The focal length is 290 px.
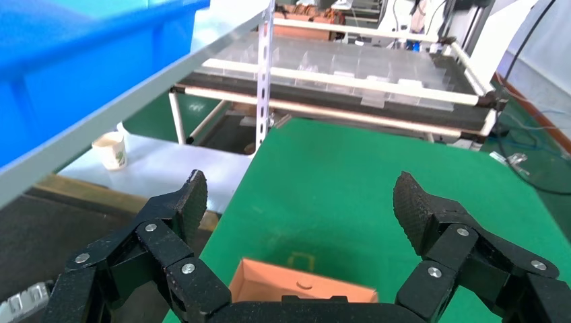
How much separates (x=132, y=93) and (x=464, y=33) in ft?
6.35

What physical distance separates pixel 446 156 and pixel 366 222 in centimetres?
32.7

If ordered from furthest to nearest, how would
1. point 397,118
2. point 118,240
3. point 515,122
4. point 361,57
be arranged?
point 515,122
point 361,57
point 397,118
point 118,240

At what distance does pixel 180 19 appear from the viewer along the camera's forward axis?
266mm

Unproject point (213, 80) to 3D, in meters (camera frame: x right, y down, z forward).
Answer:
(-0.257, -0.299, 1.031)

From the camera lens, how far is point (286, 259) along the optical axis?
18.16 inches

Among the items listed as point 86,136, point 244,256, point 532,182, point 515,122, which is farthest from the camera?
point 515,122

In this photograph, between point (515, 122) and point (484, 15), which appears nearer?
point (484, 15)

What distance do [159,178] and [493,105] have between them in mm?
943

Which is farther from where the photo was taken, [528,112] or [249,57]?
[528,112]

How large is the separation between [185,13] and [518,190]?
71.9 cm

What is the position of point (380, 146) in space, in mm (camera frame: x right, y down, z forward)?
(235, -47, 733)

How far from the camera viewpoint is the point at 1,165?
157 mm

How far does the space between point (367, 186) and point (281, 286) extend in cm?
29.6

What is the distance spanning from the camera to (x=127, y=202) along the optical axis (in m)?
0.61

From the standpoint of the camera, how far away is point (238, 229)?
1.645 feet

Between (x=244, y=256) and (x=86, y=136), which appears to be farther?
(x=244, y=256)

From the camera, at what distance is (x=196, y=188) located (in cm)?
14.7

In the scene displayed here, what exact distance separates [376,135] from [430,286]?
2.377 feet

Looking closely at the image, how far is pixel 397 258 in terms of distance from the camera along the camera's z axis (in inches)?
18.86

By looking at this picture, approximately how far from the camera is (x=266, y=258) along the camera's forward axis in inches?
18.07

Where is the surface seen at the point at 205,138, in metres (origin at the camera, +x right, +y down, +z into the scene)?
(-0.405, -0.132, 1.476)

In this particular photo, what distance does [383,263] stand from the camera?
467 millimetres
